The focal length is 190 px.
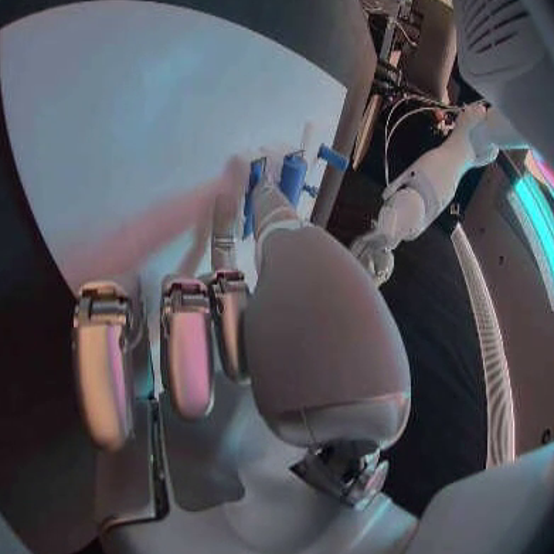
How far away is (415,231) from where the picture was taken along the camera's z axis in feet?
1.121

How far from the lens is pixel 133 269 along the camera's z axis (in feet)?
0.275

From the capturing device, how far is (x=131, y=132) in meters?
0.053

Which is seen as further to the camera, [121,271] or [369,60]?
[369,60]

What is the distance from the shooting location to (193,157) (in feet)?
0.285

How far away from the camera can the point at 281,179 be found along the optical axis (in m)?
0.152

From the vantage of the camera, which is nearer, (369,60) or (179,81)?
(179,81)

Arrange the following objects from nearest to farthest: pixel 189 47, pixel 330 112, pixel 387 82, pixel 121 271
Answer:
pixel 189 47
pixel 121 271
pixel 330 112
pixel 387 82

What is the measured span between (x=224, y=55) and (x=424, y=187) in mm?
450

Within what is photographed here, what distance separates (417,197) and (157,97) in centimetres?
45.5

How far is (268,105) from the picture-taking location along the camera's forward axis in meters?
0.116

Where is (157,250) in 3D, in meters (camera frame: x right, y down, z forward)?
(-0.067, -0.011, 0.094)

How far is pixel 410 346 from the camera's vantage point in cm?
86.0

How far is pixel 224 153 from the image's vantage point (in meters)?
0.105

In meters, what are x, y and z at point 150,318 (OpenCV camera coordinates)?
(-0.085, 0.024, 0.111)

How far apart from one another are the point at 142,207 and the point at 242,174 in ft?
0.249

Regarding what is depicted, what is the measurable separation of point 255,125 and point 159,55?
3.10 inches

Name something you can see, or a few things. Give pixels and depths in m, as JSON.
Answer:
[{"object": "cylinder", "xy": [292, 176], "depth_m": 0.148}]
